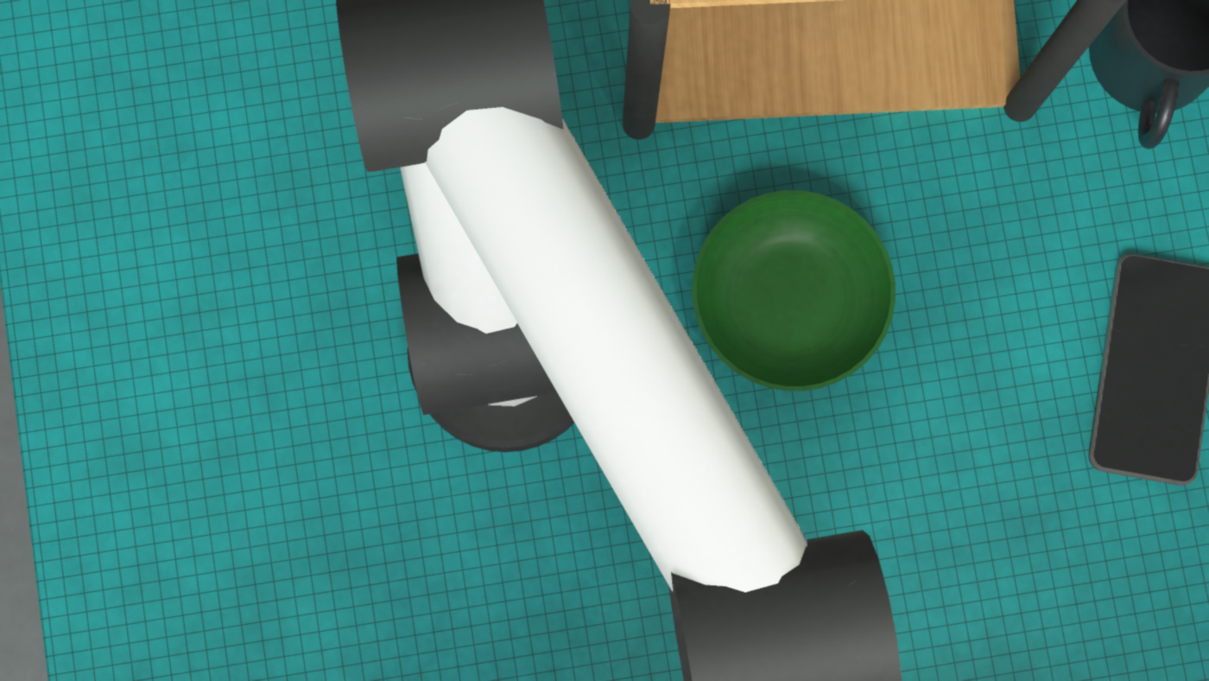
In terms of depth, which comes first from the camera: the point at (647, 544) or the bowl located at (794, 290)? the point at (647, 544)
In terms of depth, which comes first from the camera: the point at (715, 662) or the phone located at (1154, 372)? the point at (715, 662)
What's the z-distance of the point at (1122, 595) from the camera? roughly 134 cm
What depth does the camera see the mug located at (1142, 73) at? roughly 133 cm
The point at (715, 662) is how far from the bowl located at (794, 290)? roughly 40 cm
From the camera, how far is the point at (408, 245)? roughly 137 cm
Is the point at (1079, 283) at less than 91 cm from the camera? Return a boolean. false
